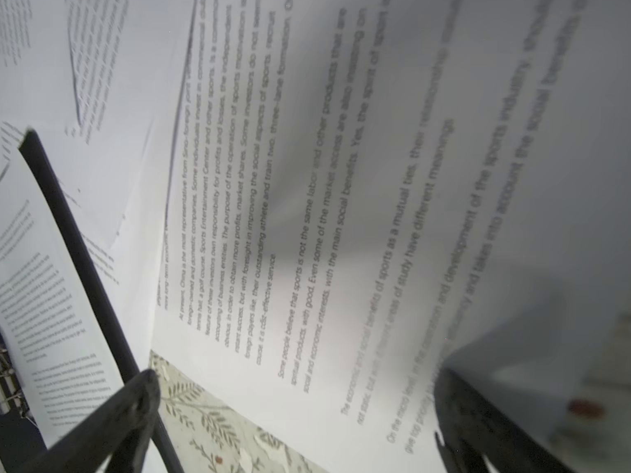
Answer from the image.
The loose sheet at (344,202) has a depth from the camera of 10 cm.
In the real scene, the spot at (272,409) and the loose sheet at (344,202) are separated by 10 cm, point to point.
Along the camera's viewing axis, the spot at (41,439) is 30 cm out.
